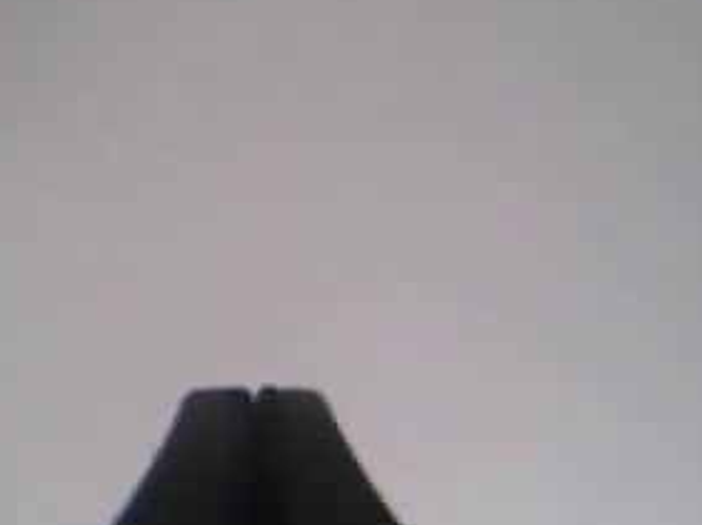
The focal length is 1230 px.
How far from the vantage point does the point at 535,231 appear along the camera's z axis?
837 millimetres

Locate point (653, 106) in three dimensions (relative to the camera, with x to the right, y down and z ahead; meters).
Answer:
(0.200, -0.104, 0.831)

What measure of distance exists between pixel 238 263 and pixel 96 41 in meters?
0.172

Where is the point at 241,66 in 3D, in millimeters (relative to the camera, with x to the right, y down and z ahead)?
(-64, -115, 714)

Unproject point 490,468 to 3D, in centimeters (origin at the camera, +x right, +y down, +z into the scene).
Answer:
(9.9, 14.6, 91.3)

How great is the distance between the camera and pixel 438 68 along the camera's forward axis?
75.9 cm

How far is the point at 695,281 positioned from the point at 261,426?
840 mm

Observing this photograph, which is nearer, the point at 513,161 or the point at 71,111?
the point at 71,111

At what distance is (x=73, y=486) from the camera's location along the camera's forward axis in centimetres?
79.1

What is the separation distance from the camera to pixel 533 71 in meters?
0.784

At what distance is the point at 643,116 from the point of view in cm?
83.1

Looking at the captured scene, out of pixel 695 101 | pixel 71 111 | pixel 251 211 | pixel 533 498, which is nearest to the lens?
pixel 71 111

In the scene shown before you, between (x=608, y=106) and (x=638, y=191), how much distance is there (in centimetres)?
7.2

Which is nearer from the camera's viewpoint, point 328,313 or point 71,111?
point 71,111

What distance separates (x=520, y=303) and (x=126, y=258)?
0.279m

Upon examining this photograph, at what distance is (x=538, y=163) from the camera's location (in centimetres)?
81.3

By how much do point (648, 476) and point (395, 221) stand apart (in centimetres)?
32.4

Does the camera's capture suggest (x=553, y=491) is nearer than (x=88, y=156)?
No

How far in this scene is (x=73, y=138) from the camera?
69.5 cm

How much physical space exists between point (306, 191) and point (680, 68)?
266 mm

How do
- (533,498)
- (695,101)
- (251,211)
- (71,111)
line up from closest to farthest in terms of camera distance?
(71,111) < (251,211) < (695,101) < (533,498)

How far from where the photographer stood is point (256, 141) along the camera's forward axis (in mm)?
737

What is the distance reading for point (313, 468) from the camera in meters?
0.100
